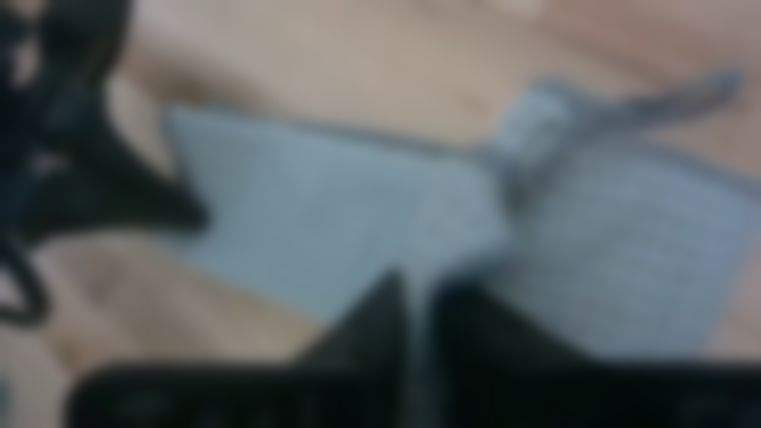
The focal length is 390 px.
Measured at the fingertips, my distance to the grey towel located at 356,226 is 7.2 cm.
